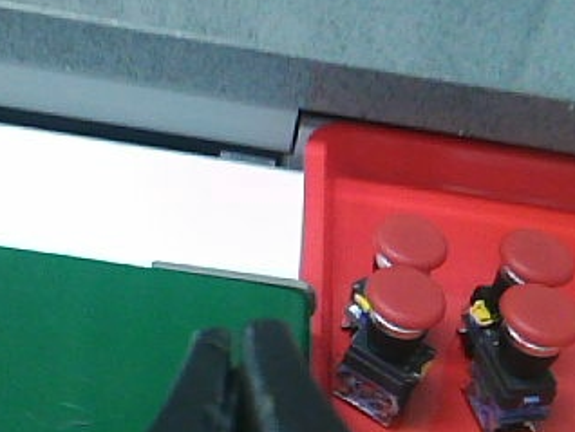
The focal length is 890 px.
For my lab report, what is the width of the red button located at <539, 259>? No need to be exact.
4 centimetres
